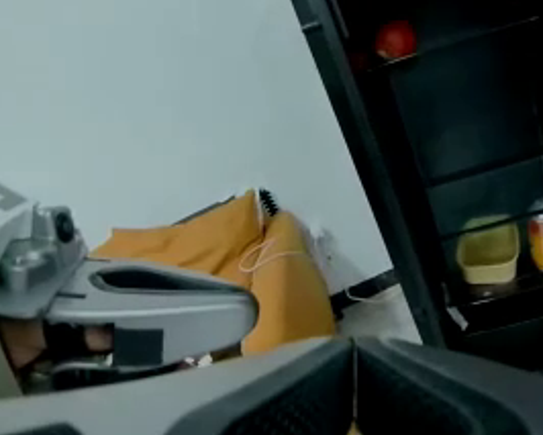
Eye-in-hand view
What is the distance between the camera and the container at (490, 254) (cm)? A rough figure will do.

47 cm

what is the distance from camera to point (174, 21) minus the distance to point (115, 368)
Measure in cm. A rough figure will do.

77 cm

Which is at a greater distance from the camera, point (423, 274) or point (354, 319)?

point (354, 319)

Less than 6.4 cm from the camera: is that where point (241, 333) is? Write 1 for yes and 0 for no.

0

